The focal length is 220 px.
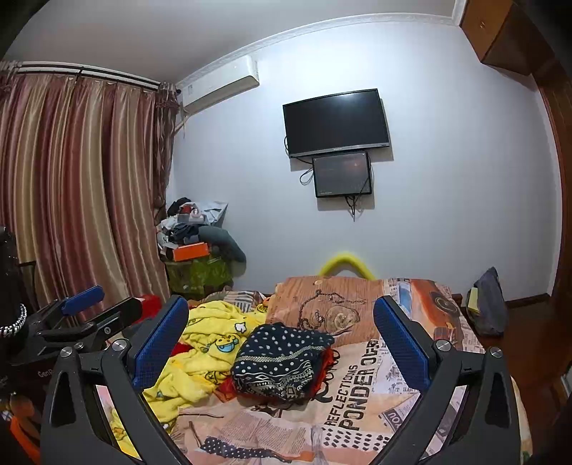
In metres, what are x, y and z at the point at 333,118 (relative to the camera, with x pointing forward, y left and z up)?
(1.368, -0.382, 0.833)

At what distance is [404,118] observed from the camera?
120.8 cm

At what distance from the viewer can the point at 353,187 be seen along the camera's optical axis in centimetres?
139.4

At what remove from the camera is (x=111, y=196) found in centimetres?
144.5

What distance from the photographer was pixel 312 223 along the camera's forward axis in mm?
1645

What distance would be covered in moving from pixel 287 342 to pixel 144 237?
1671 millimetres

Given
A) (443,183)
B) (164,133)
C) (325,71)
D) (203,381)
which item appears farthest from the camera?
(164,133)

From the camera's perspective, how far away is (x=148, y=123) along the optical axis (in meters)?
1.764

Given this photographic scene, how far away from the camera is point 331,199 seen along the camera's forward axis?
1.550 m

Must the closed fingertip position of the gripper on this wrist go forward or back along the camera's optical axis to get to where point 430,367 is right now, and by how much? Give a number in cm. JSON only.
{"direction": "back", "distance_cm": 7.5}

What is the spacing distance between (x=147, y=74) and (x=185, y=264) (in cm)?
202.0

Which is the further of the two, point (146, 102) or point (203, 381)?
point (146, 102)

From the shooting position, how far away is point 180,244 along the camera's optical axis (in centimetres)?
162.5

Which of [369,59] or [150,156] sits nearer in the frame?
[369,59]

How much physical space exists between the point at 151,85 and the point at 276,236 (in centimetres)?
213.6

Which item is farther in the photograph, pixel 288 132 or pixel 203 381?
pixel 288 132

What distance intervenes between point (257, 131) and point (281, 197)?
608 mm

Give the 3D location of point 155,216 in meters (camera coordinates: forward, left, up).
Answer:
(1.958, 1.234, 0.197)

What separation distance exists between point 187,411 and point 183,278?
4.613 ft

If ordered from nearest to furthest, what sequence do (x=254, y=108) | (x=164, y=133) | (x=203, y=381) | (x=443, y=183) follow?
(x=203, y=381)
(x=443, y=183)
(x=254, y=108)
(x=164, y=133)

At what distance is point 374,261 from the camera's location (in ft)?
4.897

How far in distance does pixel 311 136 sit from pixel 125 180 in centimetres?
159.8

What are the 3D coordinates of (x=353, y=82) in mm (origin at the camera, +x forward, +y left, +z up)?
(1300, -559, 1154)

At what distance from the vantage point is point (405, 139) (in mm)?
1239

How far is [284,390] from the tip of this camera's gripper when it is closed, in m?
0.385

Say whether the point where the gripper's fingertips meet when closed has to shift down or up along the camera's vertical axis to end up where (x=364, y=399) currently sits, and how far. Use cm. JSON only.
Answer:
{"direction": "down", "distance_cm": 30.9}

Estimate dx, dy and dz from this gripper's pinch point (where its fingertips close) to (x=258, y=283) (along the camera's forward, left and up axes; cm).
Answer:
(181.4, 18.5, -38.9)
